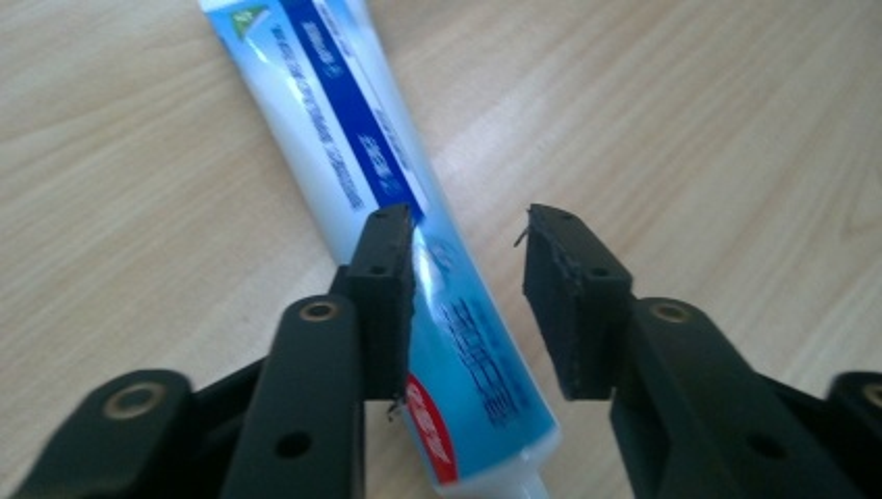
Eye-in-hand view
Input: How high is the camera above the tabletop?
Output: around 152 mm
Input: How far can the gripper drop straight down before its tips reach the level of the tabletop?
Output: around 44 mm
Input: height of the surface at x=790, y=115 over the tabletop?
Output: around 0 mm
